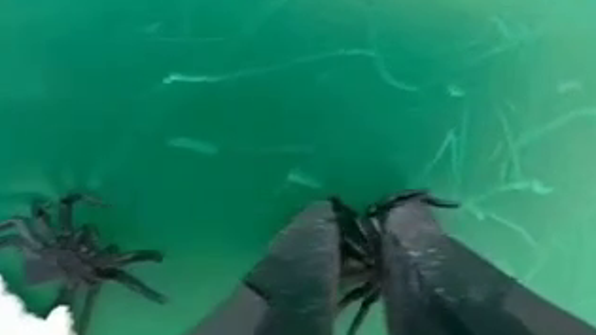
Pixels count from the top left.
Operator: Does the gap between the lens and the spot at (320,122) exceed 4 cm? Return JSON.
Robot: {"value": true}
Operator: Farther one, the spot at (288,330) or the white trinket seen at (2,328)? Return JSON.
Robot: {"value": "white trinket seen at (2,328)"}
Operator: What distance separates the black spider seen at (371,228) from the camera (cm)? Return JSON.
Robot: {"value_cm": 10.9}
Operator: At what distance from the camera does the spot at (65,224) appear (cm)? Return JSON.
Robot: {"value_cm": 9.9}
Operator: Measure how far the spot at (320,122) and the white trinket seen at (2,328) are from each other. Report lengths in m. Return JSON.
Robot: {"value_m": 0.061}
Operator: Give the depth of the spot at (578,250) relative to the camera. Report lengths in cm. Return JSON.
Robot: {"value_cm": 11.8}
